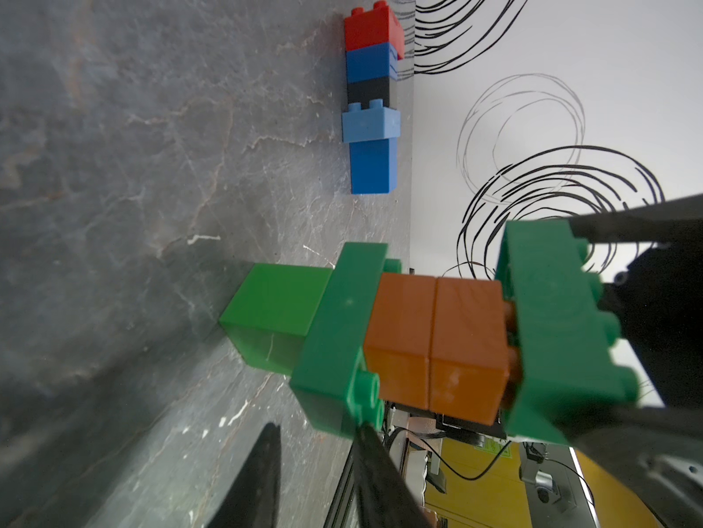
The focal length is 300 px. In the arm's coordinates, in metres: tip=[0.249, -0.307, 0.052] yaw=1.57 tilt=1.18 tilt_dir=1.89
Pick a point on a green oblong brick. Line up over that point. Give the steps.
Green oblong brick: at (335, 338)
Where the gripper would land: (315, 434)
Error right in the picture ≈ 0.006 m
Error up in the picture ≈ 0.029 m
Picture right, in the arm's axes = (cos(yaw), sin(yaw)) = (cos(1.57), sin(1.57)) = (0.001, 1.000)
Picture up, in the arm's axes = (-sin(yaw), cos(yaw)) = (-1.000, 0.001)
Move = error right × picture right + error up × picture up = 0.006 × (0.001, 1.000) + 0.029 × (-1.000, 0.001) = (-0.029, 0.006) m
Goal = tip + move = (0.249, -0.307) + (-0.029, 0.006) = (0.220, -0.301) m
Length of the move = √((-0.029)² + 0.006²) = 0.030 m
Lined up to begin with (within 0.02 m)? 0.030 ≥ 0.02, so no
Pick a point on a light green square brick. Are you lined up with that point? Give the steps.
Light green square brick: at (276, 306)
Where the gripper would land: (315, 434)
Error right in the picture ≈ 0.014 m (measured in the arm's xy plane; from this camera angle, the point appears left of the landing spot)
Error up in the picture ≈ 0.033 m
Picture right, in the arm's axes = (cos(yaw), sin(yaw)) = (cos(1.57), sin(1.57)) = (0.001, 1.000)
Picture up, in the arm's axes = (-sin(yaw), cos(yaw)) = (-1.000, 0.001)
Move = error right × picture right + error up × picture up = 0.014 × (0.001, 1.000) + 0.033 × (-1.000, 0.001) = (-0.033, 0.014) m
Goal = tip + move = (0.249, -0.307) + (-0.033, 0.014) = (0.216, -0.293) m
Length of the move = √((-0.033)² + 0.014²) = 0.036 m
Lined up (within 0.02 m)? 0.036 ≥ 0.02, so no
